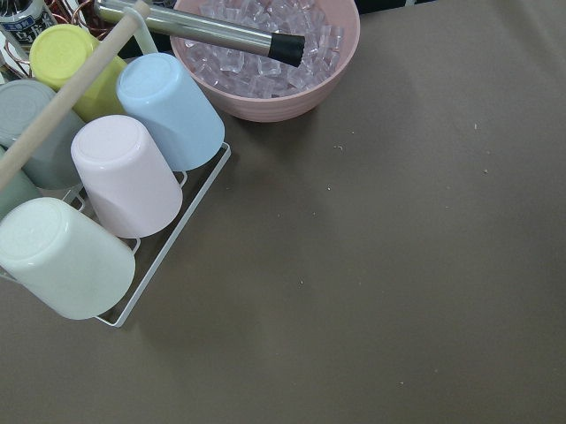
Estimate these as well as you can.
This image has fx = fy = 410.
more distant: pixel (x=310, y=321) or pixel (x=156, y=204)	pixel (x=310, y=321)
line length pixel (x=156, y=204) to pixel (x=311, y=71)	23.9 centimeters
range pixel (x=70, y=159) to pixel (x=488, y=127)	45.2 centimeters
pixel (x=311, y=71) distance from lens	46.1 centimeters
